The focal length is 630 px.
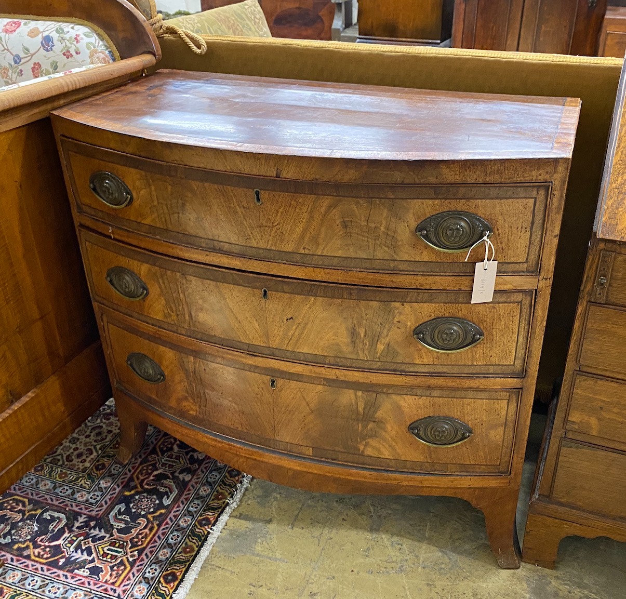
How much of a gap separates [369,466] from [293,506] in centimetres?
32

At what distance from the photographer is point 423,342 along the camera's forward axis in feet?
3.51

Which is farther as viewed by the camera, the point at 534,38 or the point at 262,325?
the point at 534,38

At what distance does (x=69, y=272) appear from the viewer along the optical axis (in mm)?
1387

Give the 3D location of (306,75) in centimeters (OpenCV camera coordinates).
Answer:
(-1, -52, 146)

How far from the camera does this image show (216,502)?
148 centimetres

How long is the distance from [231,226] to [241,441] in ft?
1.61

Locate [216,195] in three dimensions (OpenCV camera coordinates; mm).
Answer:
(-158, -172, 1032)

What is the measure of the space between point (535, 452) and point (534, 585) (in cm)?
38

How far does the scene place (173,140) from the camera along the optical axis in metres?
1.01

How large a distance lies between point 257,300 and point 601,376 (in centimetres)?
60

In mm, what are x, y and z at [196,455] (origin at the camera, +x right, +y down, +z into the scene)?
(-299, 401, 1610)

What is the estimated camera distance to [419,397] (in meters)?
1.14

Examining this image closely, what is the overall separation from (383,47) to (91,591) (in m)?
1.31

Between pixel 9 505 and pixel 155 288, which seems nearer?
pixel 155 288

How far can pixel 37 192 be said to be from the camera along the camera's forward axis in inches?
49.1

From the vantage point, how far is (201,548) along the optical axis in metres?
1.37

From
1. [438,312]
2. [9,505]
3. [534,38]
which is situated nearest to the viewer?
[438,312]

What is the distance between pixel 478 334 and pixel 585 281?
0.19 metres

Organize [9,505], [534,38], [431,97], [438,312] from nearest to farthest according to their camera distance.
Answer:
[438,312] → [431,97] → [9,505] → [534,38]

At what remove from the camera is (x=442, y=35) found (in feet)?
10.5

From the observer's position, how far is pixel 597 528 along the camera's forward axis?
1.21 metres

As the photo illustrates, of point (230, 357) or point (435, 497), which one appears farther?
point (435, 497)
